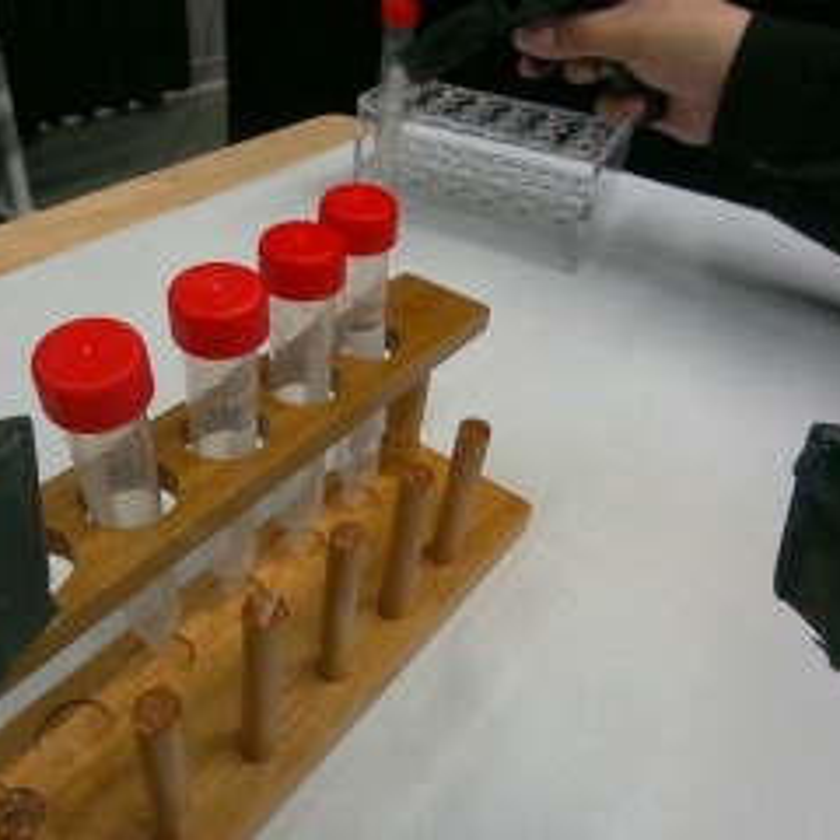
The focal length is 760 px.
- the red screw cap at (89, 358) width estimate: 1.9 centimeters
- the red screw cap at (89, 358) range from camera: 14.0 centimeters
